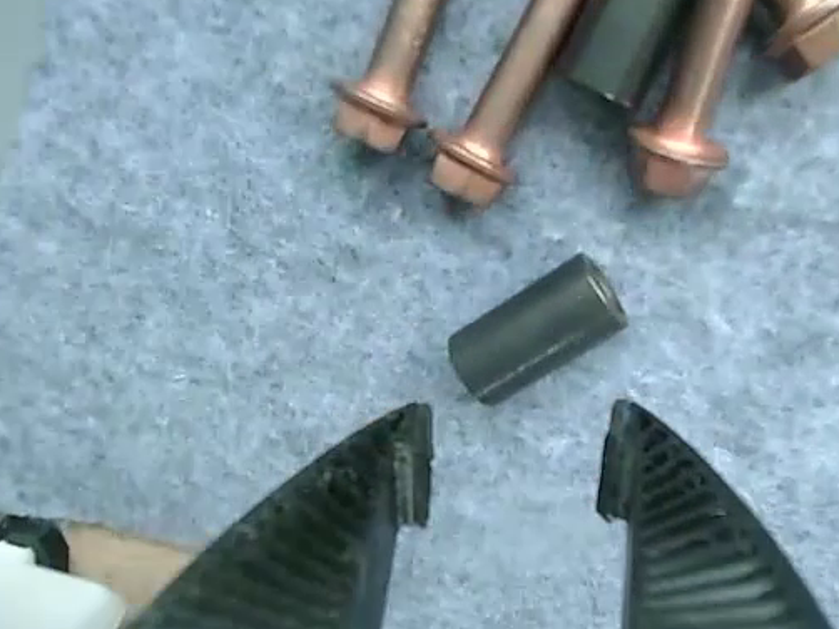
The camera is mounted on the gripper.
From the image, the width of the loose sleeve near 538,327 is estimated at 1.7 centimetres.
The maximum extent of the loose sleeve near 538,327 is roughly 3.6 centimetres.
From where the picture was taken, the dark sleeve near 639,4 is about 13.2 centimetres away.
The loose sleeve near 538,327 lies at roughly 15.0 centimetres from the camera.
